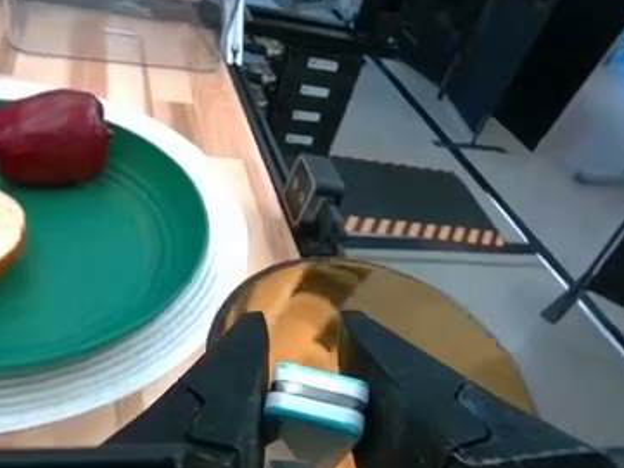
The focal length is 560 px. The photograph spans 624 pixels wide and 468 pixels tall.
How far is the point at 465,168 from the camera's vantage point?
9.725 ft

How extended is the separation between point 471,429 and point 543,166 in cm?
346.9

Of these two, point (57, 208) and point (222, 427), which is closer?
point (222, 427)

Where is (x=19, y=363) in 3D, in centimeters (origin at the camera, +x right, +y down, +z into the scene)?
(-14.3, 6.3, 25.8)

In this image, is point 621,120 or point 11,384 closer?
point 11,384

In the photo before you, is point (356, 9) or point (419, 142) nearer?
point (356, 9)

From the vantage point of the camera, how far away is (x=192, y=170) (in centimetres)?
48.7

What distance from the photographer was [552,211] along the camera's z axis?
287.2cm

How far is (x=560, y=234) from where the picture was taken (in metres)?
2.72

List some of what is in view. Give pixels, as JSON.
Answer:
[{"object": "blue-handled spoon", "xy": [315, 404]}]

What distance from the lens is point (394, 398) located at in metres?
0.07

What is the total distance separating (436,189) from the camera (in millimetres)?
2698

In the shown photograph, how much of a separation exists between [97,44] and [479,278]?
6.230 feet

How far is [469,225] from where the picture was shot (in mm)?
2537

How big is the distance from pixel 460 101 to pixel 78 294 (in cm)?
329.6

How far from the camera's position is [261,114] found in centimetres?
61.8

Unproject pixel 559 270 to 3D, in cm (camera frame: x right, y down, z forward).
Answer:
(102.1, 15.2, 244.7)

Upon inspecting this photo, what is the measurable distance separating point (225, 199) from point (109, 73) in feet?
0.79
